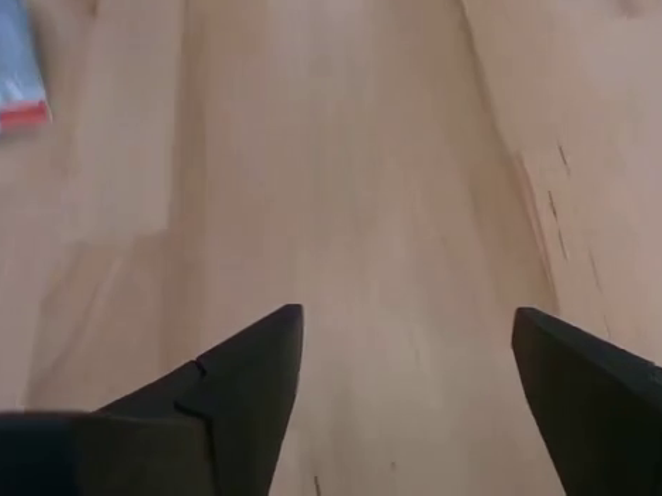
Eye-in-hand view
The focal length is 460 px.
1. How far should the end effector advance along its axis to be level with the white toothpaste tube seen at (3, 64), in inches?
5.0 inches.
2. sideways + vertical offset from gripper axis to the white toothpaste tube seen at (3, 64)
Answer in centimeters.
It's 17.9 centimeters left and 6.0 centimeters up.
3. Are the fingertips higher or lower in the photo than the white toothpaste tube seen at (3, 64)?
In the photo, the fingertips appear lower than the white toothpaste tube seen at (3, 64).
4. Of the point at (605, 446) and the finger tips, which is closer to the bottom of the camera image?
The point at (605, 446) is nearer the bottom of the camera image than the finger tips.
